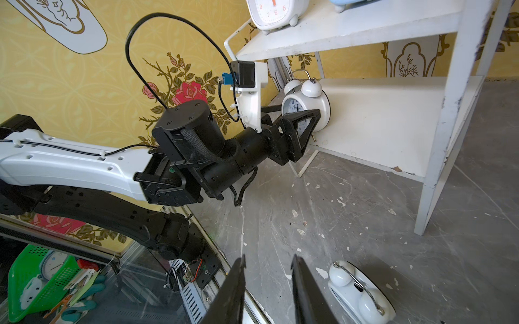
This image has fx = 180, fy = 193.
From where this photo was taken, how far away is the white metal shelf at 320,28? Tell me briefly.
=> Its depth is about 21.3 cm.
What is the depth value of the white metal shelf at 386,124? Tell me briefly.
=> The white metal shelf at 386,124 sits about 30.5 cm away.
